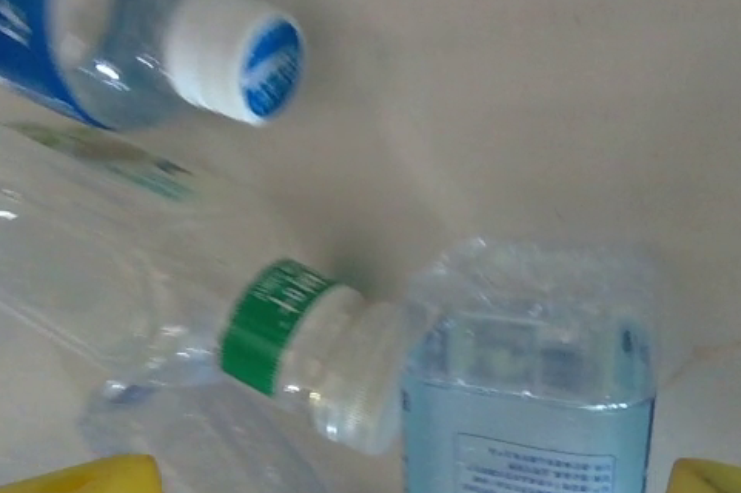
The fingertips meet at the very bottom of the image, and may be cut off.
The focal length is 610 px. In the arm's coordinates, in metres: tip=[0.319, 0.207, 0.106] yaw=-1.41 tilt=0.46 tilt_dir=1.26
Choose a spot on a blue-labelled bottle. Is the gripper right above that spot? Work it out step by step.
Blue-labelled bottle: pixel (529, 381)
Going straight down, the gripper lands at: (483, 390)
Gap right in the image ≈ 0.010 m
Gap up in the image ≈ 0.003 m
Image right, in the arm's axes = (cos(yaw), sin(yaw)) = (cos(-1.41), sin(-1.41)) = (0.160, -0.987)
Image up, in the arm's axes = (-sin(yaw), cos(yaw)) = (0.987, 0.160)
Move = gap right · image right + gap up · image up = 0.010 · (0.160, -0.987) + 0.003 · (0.987, 0.160) = (0.005, -0.009) m
Target = tip + move = (0.319, 0.207) + (0.005, -0.009) = (0.324, 0.198) m
Distance to move = √(0.005² + (-0.009)²) = 0.010 m
Lined up (within 0.02 m)? 0.010 < 0.02, so yes
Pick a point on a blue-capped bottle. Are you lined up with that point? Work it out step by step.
Blue-capped bottle: pixel (94, 6)
Going straight down, the gripper lands at: (483, 390)
Gap right in the image ≈ -0.100 m
Gap up in the image ≈ 0.080 m
Image right, in the arm's axes = (cos(yaw), sin(yaw)) = (cos(-1.41), sin(-1.41)) = (0.160, -0.987)
Image up, in the arm's axes = (-sin(yaw), cos(yaw)) = (0.987, 0.160)
Move = gap right · image right + gap up · image up = -0.100 · (0.160, -0.987) + 0.080 · (0.987, 0.160) = (0.063, 0.112) m
Target = tip + move = (0.319, 0.207) + (0.063, 0.112) = (0.382, 0.319) m
Distance to move = √(0.063² + 0.112²) = 0.129 m
Lined up (within 0.02 m)? 0.129 ≥ 0.02, so no
